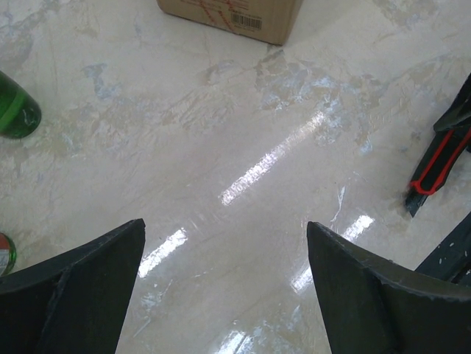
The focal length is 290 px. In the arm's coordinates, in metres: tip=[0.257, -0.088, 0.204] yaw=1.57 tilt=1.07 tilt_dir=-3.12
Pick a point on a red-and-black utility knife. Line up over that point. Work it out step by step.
Red-and-black utility knife: at (452, 128)
Where the gripper would land: (235, 237)
Gap right in the image ~ 0.244 m
Gap up in the image ~ 0.119 m
Image right, in the arm's axes = (cos(yaw), sin(yaw)) = (cos(1.57), sin(1.57)) = (0.001, 1.000)
Image up, in the arm's axes = (-sin(yaw), cos(yaw)) = (-1.000, 0.001)
Move = gap right * image right + gap up * image up = 0.244 * (0.001, 1.000) + 0.119 * (-1.000, 0.001) = (-0.119, 0.244) m
Goal = tip + move = (0.257, -0.088) + (-0.119, 0.244) = (0.138, 0.156) m
Distance to move = sqrt((-0.119)**2 + 0.244**2) = 0.271 m
Lined up to begin with (within 0.02 m)? 0.271 >= 0.02, so no
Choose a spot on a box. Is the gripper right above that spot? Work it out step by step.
Box: at (262, 20)
Where the gripper would land: (235, 237)
Gap right in the image ~ 0.032 m
Gap up in the image ~ 0.257 m
Image right, in the arm's axes = (cos(yaw), sin(yaw)) = (cos(1.57), sin(1.57)) = (0.001, 1.000)
Image up, in the arm's axes = (-sin(yaw), cos(yaw)) = (-1.000, 0.001)
Move = gap right * image right + gap up * image up = 0.032 * (0.001, 1.000) + 0.257 * (-1.000, 0.001) = (-0.257, 0.032) m
Goal = tip + move = (0.257, -0.088) + (-0.257, 0.032) = (0.000, -0.056) m
Distance to move = sqrt((-0.257)**2 + 0.032**2) = 0.259 m
Lined up (within 0.02 m)? 0.259 >= 0.02, so no
